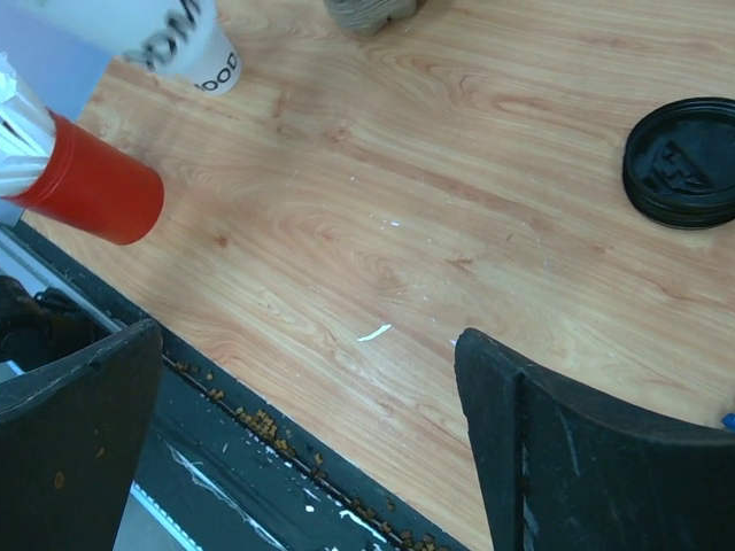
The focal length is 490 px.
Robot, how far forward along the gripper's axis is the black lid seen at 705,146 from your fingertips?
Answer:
8.6 in in the pointing direction.
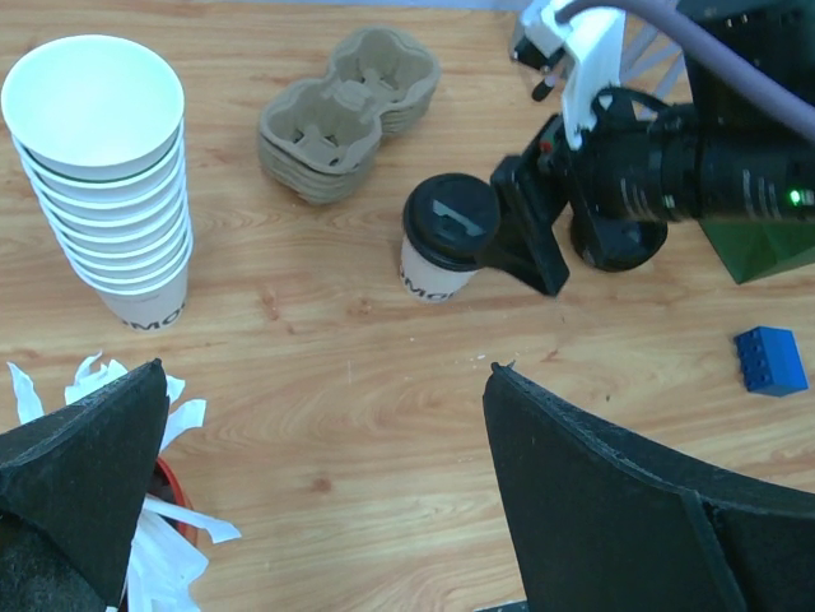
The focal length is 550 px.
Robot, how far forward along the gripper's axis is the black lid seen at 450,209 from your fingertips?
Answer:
10.4 in in the pointing direction.
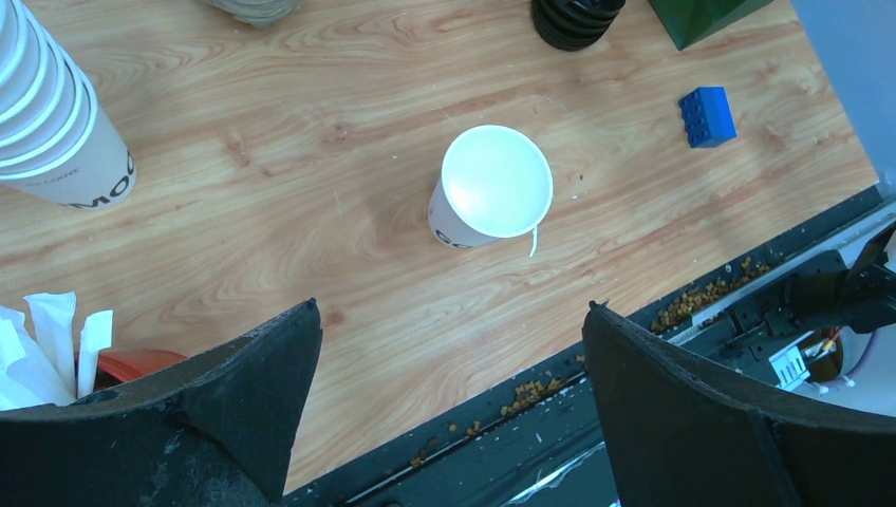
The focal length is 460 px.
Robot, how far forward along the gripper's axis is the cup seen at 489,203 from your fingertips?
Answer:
6.5 in in the pointing direction.
